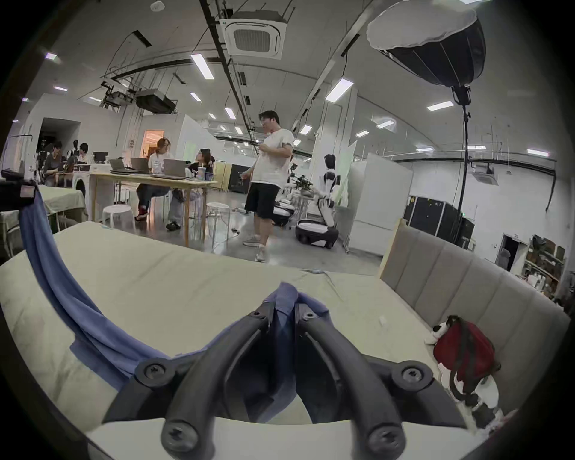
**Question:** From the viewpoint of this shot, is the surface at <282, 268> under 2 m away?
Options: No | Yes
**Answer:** Yes

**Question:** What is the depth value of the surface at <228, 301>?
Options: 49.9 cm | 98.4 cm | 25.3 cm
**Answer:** 49.9 cm

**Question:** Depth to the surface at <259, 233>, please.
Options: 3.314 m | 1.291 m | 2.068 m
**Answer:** 2.068 m

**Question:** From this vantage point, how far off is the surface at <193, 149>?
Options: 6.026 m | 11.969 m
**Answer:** 6.026 m

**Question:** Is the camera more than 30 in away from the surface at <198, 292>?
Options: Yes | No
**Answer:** No

